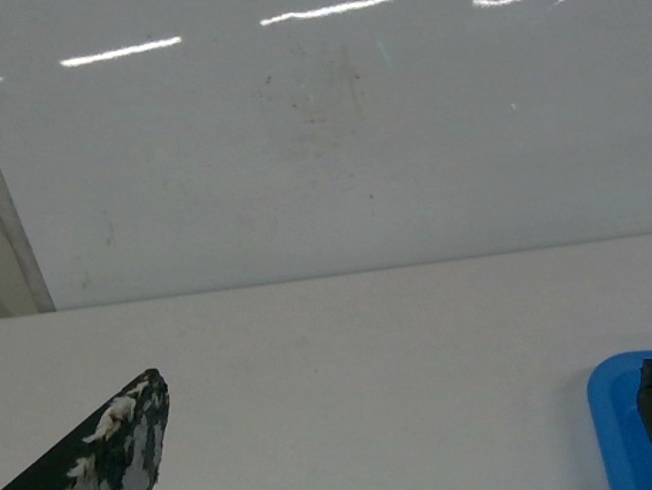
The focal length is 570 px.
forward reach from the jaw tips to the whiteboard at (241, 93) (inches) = 16.9
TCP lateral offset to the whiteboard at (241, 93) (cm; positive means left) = 10.7
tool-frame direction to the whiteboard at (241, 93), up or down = down
